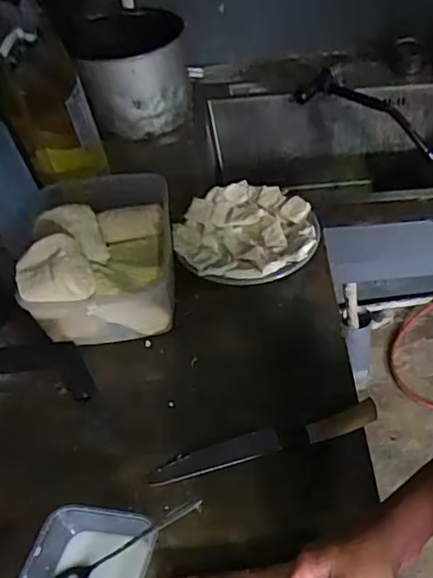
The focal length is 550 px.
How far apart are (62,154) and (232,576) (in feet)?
2.37

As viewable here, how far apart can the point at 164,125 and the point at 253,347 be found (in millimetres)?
575

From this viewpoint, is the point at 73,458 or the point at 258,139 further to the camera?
the point at 258,139

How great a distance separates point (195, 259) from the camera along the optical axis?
862 millimetres

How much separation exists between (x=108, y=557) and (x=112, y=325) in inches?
12.33

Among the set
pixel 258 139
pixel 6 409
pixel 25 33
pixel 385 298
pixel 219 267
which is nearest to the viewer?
pixel 6 409

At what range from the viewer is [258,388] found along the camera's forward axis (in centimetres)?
70.4

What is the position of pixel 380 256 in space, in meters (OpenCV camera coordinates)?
(0.294, -0.058, 0.995)

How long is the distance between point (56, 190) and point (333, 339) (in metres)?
0.47

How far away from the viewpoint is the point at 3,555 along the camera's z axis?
0.61 metres

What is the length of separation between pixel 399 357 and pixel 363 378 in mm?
163

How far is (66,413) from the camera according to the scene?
0.71 meters

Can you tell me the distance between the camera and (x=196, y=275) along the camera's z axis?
84.5 centimetres

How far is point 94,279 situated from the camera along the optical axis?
76.0 centimetres

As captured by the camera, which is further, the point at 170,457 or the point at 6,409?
the point at 6,409

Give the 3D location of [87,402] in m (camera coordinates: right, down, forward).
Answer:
(-0.159, 0.146, 0.724)

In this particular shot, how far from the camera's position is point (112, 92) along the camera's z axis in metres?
1.10

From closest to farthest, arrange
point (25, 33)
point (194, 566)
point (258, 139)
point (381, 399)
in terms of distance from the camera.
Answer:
point (194, 566) < point (25, 33) < point (258, 139) < point (381, 399)

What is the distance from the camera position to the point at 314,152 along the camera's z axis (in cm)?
134.0

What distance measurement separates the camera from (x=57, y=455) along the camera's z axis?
0.67 metres

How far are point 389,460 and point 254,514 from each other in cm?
101.0

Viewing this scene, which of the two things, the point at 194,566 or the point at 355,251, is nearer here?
the point at 194,566

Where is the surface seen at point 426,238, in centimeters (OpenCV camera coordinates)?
(36.6, -8.8, 95.7)
